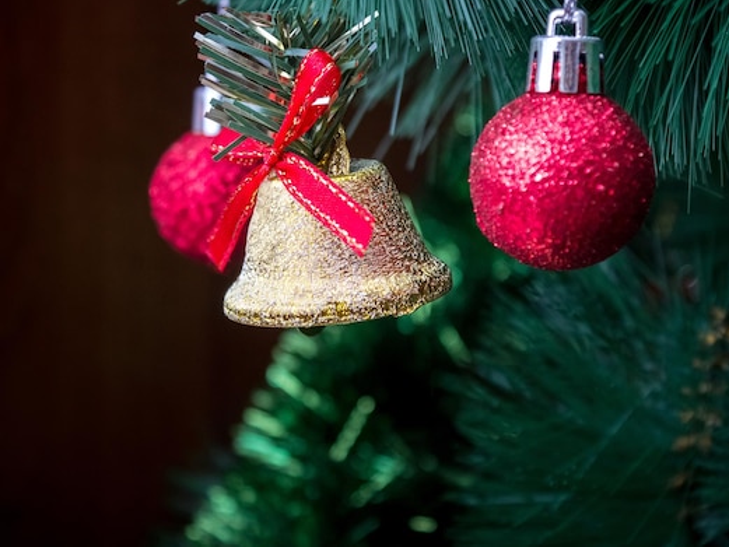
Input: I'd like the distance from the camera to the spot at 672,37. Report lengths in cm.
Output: 37.0 cm
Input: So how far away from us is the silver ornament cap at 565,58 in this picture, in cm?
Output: 32.5 cm
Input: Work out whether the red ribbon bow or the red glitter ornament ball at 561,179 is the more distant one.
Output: the red ribbon bow
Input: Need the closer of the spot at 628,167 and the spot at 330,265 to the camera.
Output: the spot at 628,167
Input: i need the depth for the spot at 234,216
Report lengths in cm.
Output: 38.9 cm
